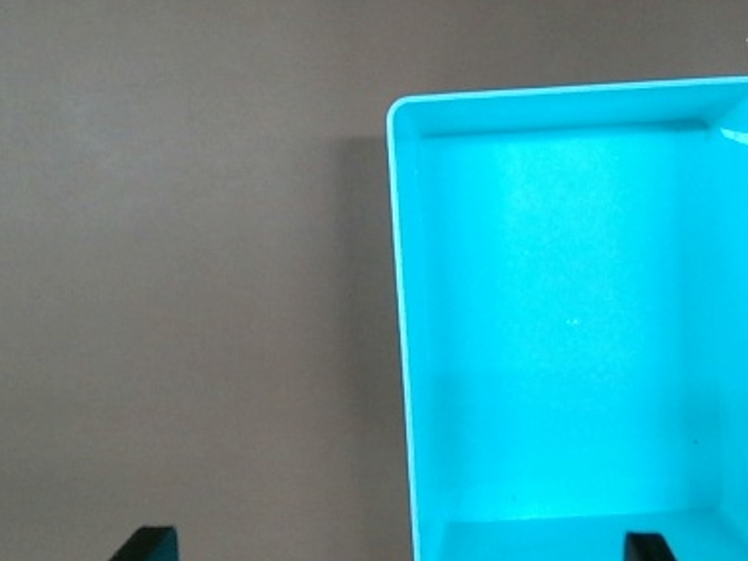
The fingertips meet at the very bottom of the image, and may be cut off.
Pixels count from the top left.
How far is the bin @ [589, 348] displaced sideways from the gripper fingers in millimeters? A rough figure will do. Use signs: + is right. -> 113
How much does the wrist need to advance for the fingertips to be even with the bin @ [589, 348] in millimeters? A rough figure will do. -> 404
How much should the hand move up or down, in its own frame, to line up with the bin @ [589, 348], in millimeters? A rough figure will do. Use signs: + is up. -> -43
